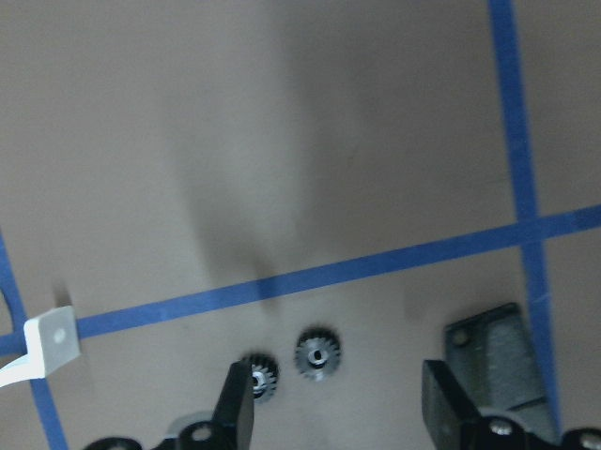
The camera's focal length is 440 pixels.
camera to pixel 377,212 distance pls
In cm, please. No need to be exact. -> About 20 cm.
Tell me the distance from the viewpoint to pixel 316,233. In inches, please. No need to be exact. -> Somewhere near 8 in.
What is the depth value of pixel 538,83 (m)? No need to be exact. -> The depth is 0.19 m.
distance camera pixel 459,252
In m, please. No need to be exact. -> The camera is 0.20 m from pixel 459,252.
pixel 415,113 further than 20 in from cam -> no
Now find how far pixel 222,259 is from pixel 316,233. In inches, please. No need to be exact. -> I'd say 2 in.
